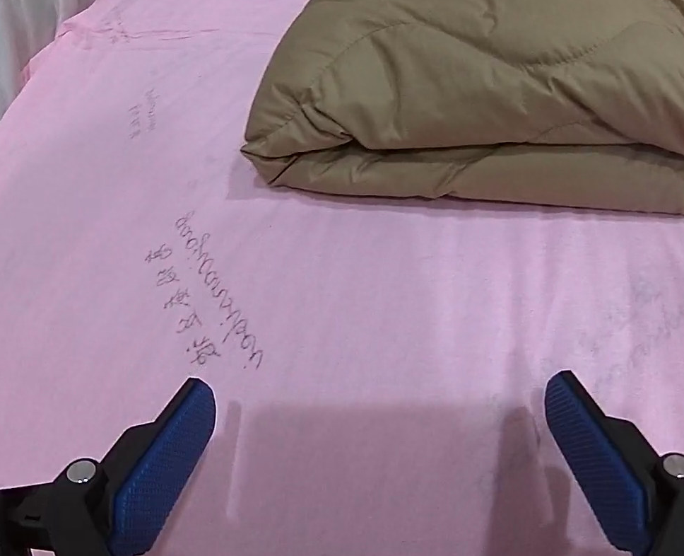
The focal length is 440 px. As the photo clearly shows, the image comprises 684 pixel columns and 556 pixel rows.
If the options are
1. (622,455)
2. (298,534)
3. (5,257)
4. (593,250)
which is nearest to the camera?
(622,455)

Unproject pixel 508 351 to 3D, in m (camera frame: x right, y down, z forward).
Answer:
(0.056, 0.025, 0.138)

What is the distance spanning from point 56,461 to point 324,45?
21.7 centimetres

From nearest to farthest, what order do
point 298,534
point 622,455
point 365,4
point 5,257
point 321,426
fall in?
point 622,455, point 298,534, point 321,426, point 365,4, point 5,257

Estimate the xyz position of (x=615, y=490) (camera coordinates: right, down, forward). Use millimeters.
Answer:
(54, 44, 68)

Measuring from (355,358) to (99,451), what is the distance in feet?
0.351

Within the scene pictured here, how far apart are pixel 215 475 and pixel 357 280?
91 millimetres

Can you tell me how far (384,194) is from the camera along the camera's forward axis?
192 mm

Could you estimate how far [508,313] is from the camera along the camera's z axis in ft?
0.484

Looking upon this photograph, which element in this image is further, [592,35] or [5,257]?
[5,257]

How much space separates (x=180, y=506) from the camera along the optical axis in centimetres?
12.4

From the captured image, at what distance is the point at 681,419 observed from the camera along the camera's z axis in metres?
0.105

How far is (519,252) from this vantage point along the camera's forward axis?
16.3cm

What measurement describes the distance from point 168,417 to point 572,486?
0.369ft

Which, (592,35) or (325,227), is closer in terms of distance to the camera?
(592,35)

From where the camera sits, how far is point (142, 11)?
42.8 centimetres

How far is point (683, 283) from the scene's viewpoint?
0.135 m

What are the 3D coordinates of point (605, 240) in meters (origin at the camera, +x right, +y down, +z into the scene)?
(0.110, -0.014, 0.158)

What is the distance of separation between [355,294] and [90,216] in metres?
0.187

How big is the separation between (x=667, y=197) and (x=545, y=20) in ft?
0.308

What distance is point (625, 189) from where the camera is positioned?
0.152 meters

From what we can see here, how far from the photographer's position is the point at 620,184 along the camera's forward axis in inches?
5.96

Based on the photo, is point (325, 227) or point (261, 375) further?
point (325, 227)
